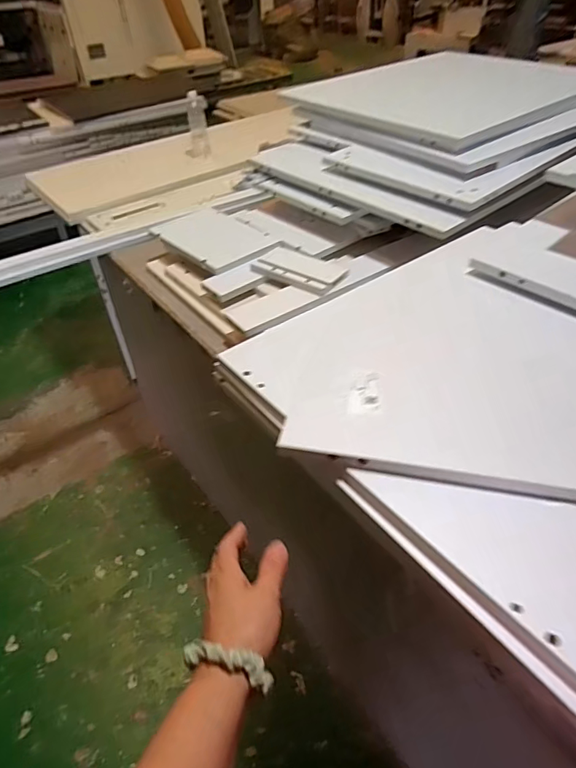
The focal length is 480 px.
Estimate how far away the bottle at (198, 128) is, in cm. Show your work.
Edge pixels: (195, 90), (200, 157)
True size ≈ 24.2 cm
Size in pixels = √((200 − 195)² + (157 − 90)²) = 67 px
Distance = focal length × true size / size in pixels = 480 × 24.2 / 67 = 173.4 cm
